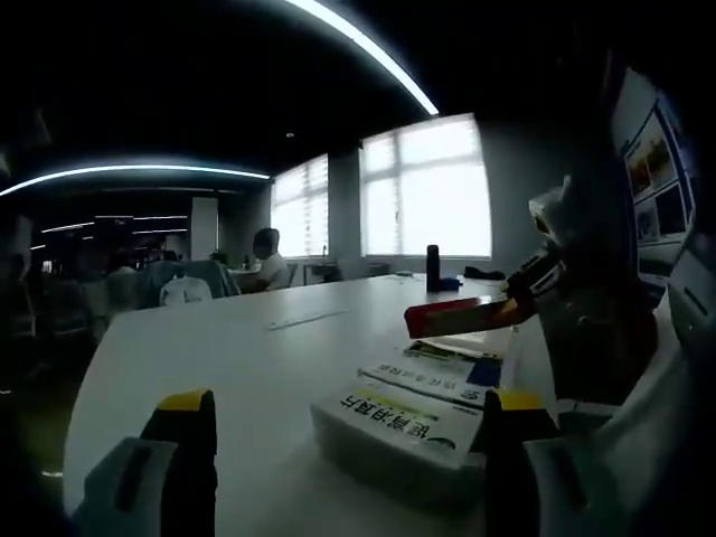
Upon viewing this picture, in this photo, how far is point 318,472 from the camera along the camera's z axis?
14.9 cm

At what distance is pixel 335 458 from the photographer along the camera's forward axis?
6.30 inches

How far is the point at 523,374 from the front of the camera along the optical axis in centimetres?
27.4

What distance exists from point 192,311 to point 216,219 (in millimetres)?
5758

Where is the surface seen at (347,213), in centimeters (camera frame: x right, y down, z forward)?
(-11.4, -101.9, 334.7)

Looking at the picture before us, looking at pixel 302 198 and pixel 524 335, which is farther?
pixel 302 198

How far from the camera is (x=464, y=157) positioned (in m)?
2.227

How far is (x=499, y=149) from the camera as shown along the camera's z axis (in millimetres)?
1914

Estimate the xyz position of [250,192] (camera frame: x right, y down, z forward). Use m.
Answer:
(-2.609, -2.243, 5.189)

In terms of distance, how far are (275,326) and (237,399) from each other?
1.103ft

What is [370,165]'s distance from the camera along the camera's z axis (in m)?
3.069

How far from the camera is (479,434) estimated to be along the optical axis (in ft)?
0.373

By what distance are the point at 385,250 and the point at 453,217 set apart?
3.282 ft

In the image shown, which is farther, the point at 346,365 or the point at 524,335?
the point at 524,335

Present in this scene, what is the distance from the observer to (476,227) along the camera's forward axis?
90.47 inches

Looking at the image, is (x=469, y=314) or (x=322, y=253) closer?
(x=469, y=314)

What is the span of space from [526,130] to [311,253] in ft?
11.968
